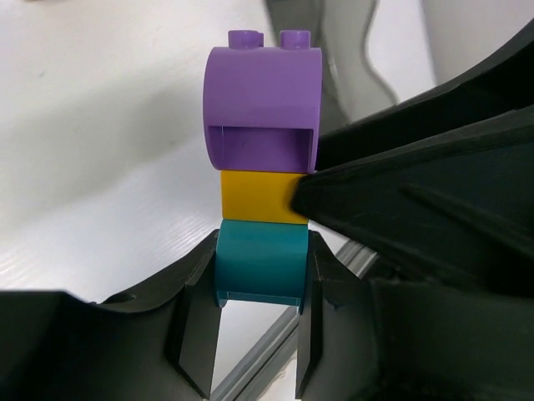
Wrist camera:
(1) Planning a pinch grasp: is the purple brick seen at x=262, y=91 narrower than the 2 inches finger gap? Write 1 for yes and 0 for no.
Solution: 1
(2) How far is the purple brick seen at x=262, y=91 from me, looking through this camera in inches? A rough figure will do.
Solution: 4 inches.
